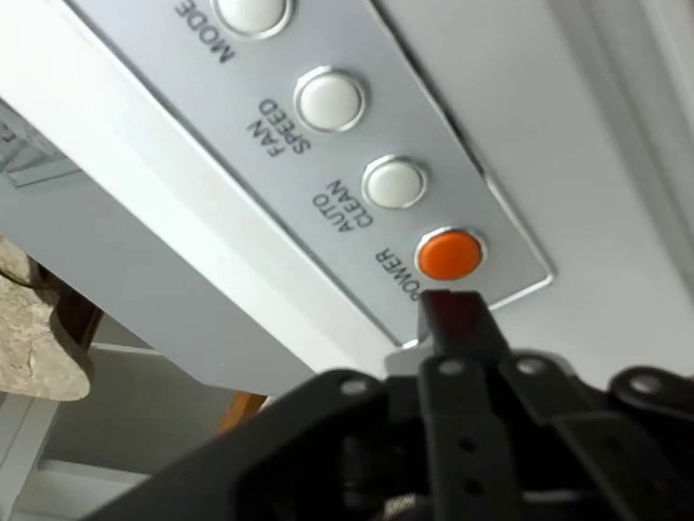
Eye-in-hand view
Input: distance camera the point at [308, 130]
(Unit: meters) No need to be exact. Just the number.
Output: 0.15
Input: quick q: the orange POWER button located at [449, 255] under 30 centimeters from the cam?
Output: Yes
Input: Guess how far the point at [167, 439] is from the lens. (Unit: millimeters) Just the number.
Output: 1403
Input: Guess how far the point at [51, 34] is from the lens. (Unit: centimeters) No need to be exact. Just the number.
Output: 13
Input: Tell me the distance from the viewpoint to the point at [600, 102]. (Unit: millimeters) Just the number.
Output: 148
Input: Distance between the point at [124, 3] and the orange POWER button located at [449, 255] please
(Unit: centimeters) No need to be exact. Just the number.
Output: 9
